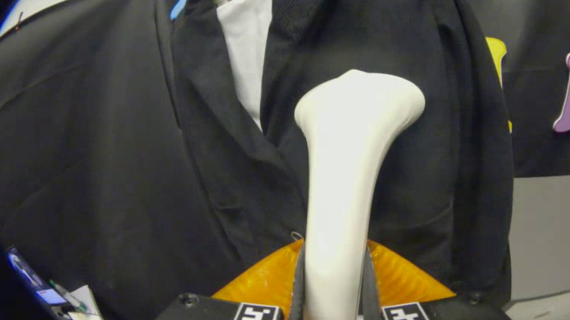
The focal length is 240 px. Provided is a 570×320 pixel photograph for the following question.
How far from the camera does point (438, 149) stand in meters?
0.180

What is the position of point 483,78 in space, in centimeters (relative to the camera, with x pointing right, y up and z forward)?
(16.9, 8.1, 14.8)

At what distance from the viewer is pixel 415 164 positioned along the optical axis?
0.627 ft

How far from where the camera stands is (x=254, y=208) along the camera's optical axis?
32.4cm

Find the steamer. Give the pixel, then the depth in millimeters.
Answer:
(346, 201), 120 millimeters

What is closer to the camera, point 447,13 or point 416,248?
point 447,13

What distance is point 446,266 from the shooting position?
210 millimetres

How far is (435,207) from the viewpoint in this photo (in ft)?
0.633

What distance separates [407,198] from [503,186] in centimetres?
10.1

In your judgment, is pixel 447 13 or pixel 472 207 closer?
pixel 447 13

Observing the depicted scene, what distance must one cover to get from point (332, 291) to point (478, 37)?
10.00 inches

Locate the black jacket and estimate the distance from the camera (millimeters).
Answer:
[391, 21], 162 millimeters

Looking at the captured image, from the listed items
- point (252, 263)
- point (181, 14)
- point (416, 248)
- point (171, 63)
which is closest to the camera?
point (416, 248)

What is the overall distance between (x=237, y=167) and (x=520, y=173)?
776 mm

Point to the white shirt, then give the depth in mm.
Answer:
(245, 43), 254 mm

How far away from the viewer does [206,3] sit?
0.250 m

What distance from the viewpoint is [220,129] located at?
292mm

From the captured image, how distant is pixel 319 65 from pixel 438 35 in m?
0.113

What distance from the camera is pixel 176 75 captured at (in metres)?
0.284

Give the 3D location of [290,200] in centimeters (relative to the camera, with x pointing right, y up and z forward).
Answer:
(0.6, -5.4, 28.3)
